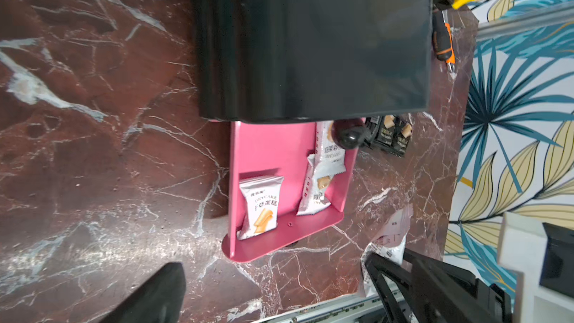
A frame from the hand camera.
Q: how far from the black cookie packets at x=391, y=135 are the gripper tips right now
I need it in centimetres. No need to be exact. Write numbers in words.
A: forty-three centimetres
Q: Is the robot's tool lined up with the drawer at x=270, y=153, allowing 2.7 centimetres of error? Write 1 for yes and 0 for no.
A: 0
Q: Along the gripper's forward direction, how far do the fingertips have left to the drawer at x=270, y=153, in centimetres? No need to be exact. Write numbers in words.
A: eighteen centimetres
